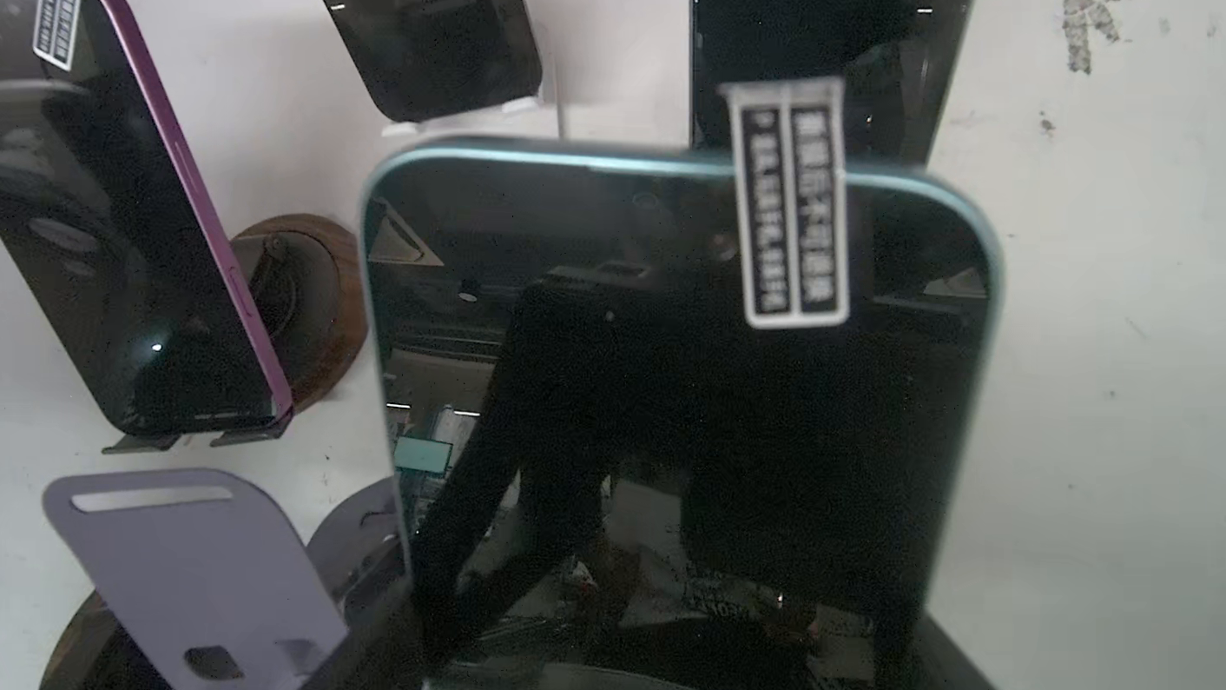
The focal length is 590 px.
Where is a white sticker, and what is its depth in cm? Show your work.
Location: (796, 204)
Edge pixels: (783, 81), (798, 328)
Size in pixels = √((798 - 783)² + (328 - 81)²) = 247 px
Actual size ≈ 2.4 cm
Distance from the camera = focal length · actual size / size in pixels = 590 · 2.4 / 247 = 5.7 cm
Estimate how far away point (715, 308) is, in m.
0.066
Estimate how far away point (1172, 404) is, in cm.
20.7
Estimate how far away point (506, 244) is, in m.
0.068
